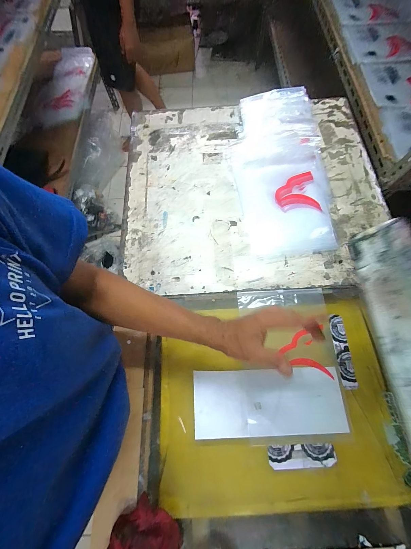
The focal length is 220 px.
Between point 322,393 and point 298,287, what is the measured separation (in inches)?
8.74

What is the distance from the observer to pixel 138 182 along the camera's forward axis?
65.1 centimetres

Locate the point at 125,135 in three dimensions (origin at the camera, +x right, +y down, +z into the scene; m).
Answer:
(-0.602, -1.049, 1.687)

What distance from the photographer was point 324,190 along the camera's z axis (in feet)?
1.988

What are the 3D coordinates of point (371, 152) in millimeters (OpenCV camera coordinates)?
(471, -346, 634)

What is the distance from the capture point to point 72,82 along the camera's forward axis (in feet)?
4.303

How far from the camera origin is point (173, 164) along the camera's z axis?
665 millimetres

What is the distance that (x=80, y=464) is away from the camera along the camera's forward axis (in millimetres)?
222

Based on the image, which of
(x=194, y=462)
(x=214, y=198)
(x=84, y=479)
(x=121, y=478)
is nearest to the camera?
(x=84, y=479)

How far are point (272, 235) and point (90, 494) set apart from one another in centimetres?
56.2

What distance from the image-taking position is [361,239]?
18.2 centimetres

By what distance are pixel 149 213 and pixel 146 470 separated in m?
0.573

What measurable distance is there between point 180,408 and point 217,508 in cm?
18.4

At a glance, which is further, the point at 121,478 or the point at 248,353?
the point at 121,478

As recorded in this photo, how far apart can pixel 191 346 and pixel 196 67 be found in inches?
105.45

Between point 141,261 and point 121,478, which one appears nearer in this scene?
point 121,478

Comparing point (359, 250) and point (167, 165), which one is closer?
point (359, 250)

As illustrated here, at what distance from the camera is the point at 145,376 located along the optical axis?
46.6 cm

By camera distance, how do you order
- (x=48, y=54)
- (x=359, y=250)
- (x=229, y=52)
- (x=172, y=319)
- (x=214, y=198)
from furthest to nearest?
1. (x=229, y=52)
2. (x=48, y=54)
3. (x=214, y=198)
4. (x=172, y=319)
5. (x=359, y=250)

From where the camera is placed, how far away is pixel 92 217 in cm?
135.2

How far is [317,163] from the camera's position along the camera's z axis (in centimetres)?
62.8

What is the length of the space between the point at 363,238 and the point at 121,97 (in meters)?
2.139

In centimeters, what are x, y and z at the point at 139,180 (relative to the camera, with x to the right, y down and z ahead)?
(-19.4, -27.6, 65.3)
